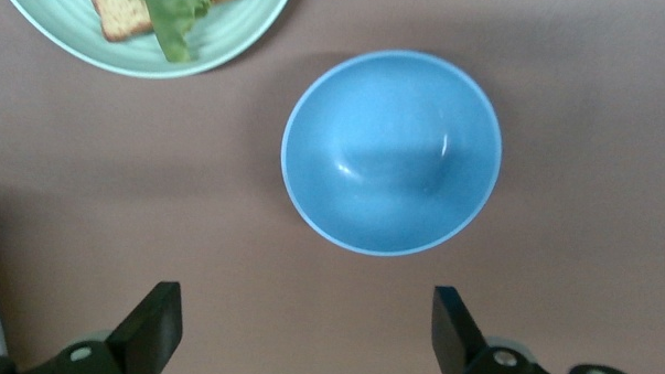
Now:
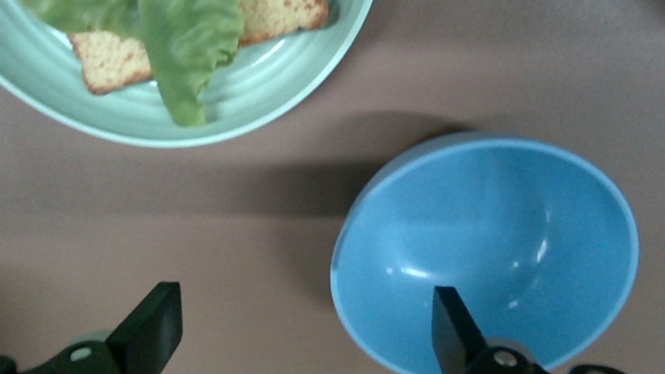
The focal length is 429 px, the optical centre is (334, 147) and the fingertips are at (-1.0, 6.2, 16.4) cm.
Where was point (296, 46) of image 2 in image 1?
[253, 4]
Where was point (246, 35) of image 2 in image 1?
out of view
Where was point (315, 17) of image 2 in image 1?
out of view
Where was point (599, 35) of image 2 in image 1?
out of view
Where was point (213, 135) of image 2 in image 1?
[195, 67]
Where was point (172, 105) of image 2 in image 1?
[165, 45]
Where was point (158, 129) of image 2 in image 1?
[155, 66]
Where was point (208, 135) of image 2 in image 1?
[192, 67]
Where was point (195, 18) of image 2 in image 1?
out of view
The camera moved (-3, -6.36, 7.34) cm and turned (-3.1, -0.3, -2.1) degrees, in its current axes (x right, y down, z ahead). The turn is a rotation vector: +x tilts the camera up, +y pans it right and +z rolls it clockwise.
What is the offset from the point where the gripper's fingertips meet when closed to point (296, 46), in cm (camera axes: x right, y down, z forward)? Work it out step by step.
Same point in image 1: (253, 4)
Lens distortion: small
Corrected for the turn = (253, 4) rotated by (3.1, 0.3, 2.1) degrees = (260, -25)
Shift in y = -25 − 46 = -71 px
Pixels from centre = -25 − 147 = -172 px
Depth = (focal length × move down − pixels from centre × move ahead) ÷ shift = (429 × (-6.36) − (-172) × 7.34) ÷ (-71) = (-2728.44 − (-1262.48)) ÷ (-71) = -1465.96 ÷ (-71) = 20.6 cm
Right of the camera = (x − centre x) × depth ÷ focal length = (296 − 334) × 20.6 ÷ 429 = -1.8 cm
Down from the camera = (y − centre y) × depth ÷ focal length = (46 − 147) × 20.6 ÷ 429 = -4.8 cm
Offset = (right, down, depth) − fingertips = (-1.8, -4.8, 20.6) − (-1.0, 6.2, 16.4) = (-0.8, -11.0, 4.2) cm
Between the fingers? no
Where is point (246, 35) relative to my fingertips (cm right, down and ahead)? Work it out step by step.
Same point in image 1: out of view, so can't triangulate
Depth ≈ 18.4 cm
Right of the camera = (x − centre x) × depth ÷ focal length = (246 − 334) × 18.4 ÷ 429 = -3.8 cm
Down from the camera = (y − centre y) × depth ÷ focal length = (35 − 147) × 18.4 ÷ 429 = -4.8 cm
Offset = (right, down, depth) − fingertips = (-3.8, -4.8, 18.4) − (-1.0, 6.2, 16.4) = (-2.8, -11.0, 2.0) cm
Between the fingers? no
